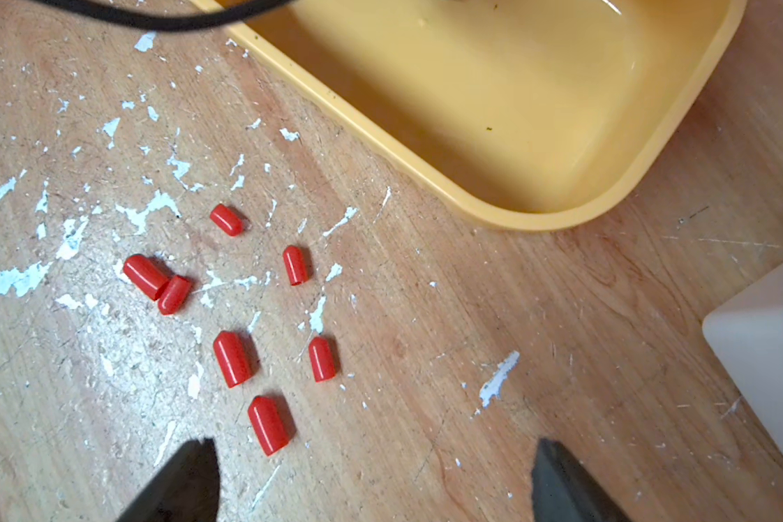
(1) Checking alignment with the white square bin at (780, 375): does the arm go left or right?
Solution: Right
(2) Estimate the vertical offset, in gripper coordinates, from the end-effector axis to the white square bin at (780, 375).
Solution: Down: 0.043 m
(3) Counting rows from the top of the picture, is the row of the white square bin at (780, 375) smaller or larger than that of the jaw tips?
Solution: Smaller
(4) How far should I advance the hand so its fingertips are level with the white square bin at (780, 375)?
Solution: About 0.068 m
